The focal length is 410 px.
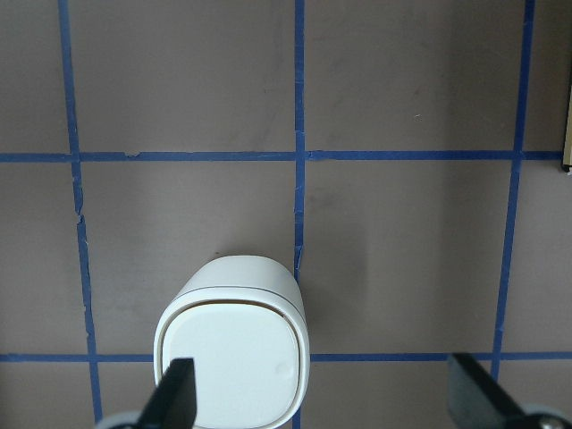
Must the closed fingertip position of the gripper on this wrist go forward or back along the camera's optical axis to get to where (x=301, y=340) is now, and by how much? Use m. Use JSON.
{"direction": "forward", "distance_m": 0.184}

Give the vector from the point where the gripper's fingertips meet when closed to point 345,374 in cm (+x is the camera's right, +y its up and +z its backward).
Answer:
(5.4, -13.6, -33.5)

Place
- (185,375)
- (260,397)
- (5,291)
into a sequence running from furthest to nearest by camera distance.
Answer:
(5,291), (260,397), (185,375)

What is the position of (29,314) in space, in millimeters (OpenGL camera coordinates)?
(-304, -119, -477)

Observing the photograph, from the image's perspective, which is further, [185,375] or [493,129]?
[493,129]

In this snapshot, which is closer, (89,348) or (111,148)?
(111,148)

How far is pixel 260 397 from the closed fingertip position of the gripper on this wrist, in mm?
218

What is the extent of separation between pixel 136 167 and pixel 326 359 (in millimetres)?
310

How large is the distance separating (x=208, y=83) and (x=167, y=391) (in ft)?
1.203

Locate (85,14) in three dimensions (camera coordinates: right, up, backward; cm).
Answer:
(-21.0, 20.1, -41.8)

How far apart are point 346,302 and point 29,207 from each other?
370mm

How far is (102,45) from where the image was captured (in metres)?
0.424

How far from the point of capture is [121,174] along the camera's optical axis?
449 millimetres

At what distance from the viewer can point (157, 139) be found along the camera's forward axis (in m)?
0.443

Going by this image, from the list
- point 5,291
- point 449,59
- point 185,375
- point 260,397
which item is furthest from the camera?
point 5,291

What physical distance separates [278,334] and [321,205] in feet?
0.543

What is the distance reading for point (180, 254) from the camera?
1.530 ft

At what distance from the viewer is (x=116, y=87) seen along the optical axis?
1.416 feet

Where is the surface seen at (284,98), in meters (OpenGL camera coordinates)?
(-0.007, 0.119, -0.436)

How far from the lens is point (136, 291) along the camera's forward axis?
47.4cm

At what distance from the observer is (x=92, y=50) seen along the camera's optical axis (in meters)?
0.425

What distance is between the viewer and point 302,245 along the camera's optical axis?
466 millimetres

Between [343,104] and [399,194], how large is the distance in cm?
11.6

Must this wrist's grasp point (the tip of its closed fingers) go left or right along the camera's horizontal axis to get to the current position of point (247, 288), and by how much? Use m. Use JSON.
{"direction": "left", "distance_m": 0.047}

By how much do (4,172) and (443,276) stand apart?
0.501m

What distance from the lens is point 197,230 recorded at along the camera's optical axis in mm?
462

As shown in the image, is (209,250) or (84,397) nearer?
(209,250)
